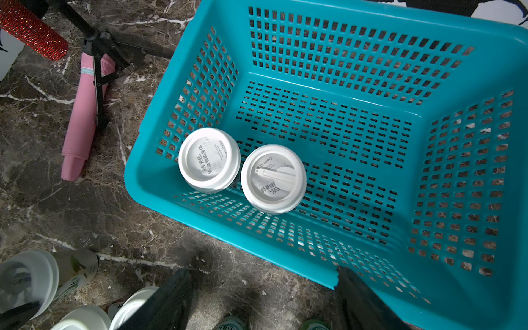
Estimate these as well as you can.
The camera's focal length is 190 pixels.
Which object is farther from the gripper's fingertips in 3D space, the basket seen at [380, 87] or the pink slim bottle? The pink slim bottle.
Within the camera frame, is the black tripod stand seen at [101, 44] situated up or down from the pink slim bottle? Up.
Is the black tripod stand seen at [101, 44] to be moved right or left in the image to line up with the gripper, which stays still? Right.
